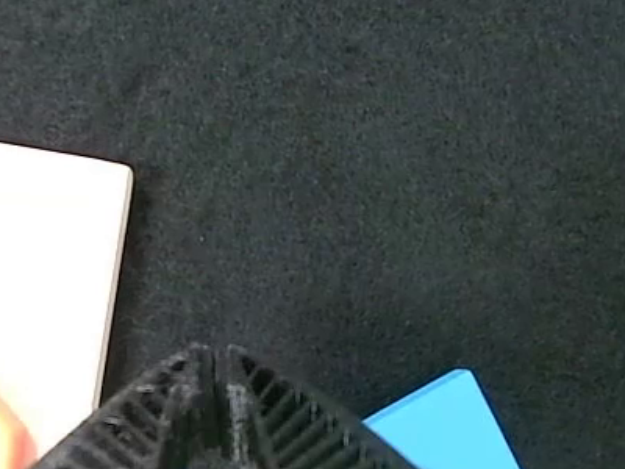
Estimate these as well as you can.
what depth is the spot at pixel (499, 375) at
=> Roughly 16.8 centimeters.
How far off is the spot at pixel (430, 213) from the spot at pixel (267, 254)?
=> Roughly 4.0 centimeters.
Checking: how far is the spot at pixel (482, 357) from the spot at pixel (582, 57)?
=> Roughly 7.8 centimeters.
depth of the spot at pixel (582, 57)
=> Roughly 18.1 centimeters.
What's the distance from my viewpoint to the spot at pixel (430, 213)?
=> Roughly 17.1 centimeters.
